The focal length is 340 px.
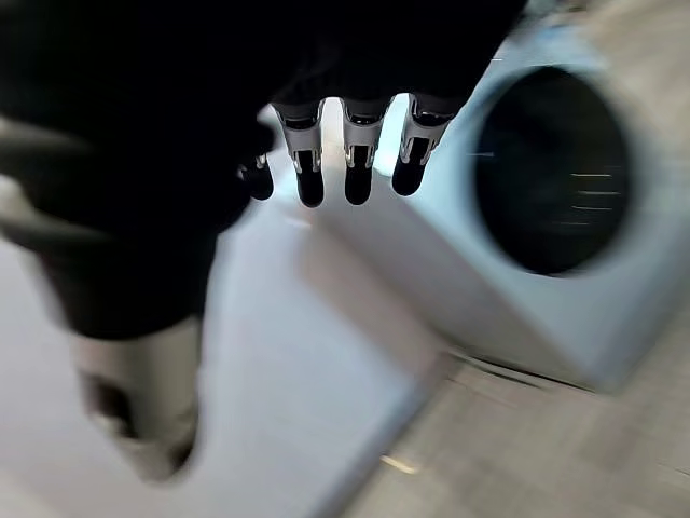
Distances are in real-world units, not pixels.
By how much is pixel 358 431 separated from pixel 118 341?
108.2 centimetres

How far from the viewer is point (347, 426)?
1.026 m

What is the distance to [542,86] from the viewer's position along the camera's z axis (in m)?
0.635

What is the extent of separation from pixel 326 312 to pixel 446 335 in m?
0.355

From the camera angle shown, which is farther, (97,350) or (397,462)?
(397,462)

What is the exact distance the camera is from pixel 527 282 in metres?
0.622

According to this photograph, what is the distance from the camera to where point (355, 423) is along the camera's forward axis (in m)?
1.032

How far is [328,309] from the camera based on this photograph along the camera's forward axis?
101.8 centimetres

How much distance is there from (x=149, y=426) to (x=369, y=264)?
98.3 centimetres

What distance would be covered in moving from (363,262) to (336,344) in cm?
26.3

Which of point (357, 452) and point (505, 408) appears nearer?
point (505, 408)

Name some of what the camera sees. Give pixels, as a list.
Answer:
- white appliance (518,239)

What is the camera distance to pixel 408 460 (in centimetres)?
101.6

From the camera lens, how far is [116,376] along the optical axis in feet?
0.225

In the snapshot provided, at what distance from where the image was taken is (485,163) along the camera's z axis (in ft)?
1.985

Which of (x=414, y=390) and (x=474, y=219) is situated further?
(x=414, y=390)

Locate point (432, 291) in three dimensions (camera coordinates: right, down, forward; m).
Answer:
(0.259, 0.040, 0.842)

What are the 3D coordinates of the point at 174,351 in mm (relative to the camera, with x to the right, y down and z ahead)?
(-32, 16, 71)
